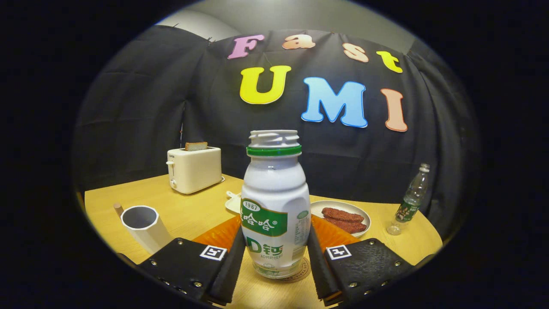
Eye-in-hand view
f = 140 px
Q: Depth check: which is nearer the camera, the toaster seen at column 194, row 168 or the orange mat seen at column 218, row 235?
A: the orange mat
Q: Is it the wooden table seen at column 188, row 210 or point column 297, row 219 that's farther from the camera?
A: the wooden table seen at column 188, row 210
Q: how far the toaster seen at column 194, row 168 from the wooden table seen at column 188, row 210
A: 0.180 m
Q: Work out how far point column 264, row 253 is from the camera's viewpoint.
A: 0.092 m
Q: Is point column 208, row 109 at less than 1.5 m from the camera?
A: yes
Q: Please report the distance between the lens and point column 158, row 183.
A: 0.445 m
